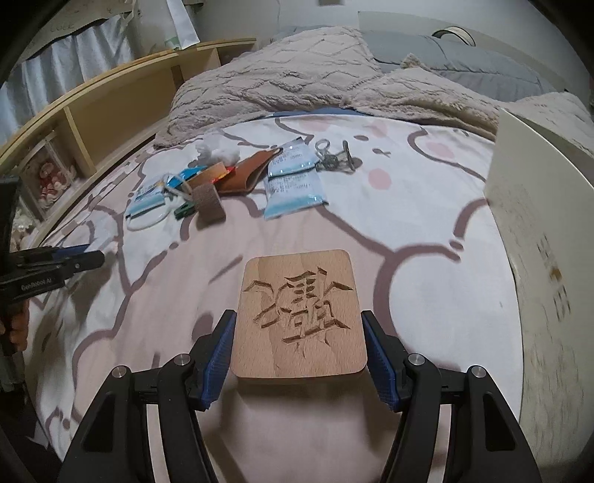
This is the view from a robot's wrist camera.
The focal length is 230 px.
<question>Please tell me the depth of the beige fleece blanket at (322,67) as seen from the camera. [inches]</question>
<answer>Looks like 18.5 in.</answer>
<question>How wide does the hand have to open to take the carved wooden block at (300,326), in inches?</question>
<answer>Around 2.4 in across.</answer>
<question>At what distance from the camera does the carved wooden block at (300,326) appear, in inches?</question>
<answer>Somewhere near 4.1 in.</answer>
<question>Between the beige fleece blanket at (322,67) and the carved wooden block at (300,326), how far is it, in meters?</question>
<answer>~0.662 m</answer>
